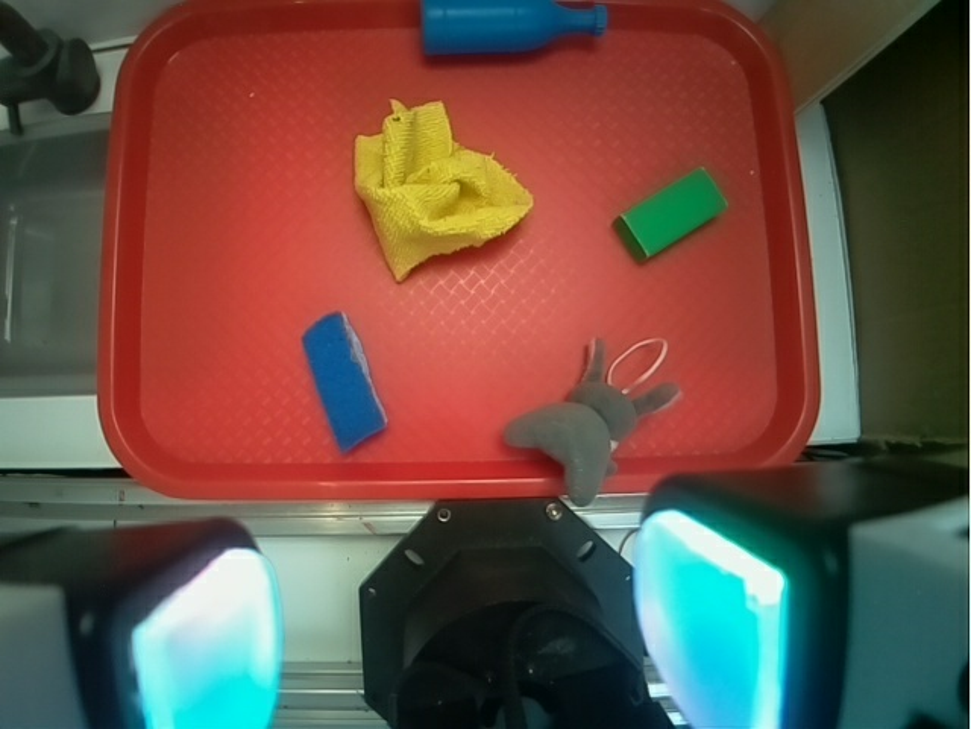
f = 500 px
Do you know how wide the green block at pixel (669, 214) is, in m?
0.030

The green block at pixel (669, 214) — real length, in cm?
6.5

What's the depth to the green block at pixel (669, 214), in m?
0.286

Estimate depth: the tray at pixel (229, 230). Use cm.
29.9

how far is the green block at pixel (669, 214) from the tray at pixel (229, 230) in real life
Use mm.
262

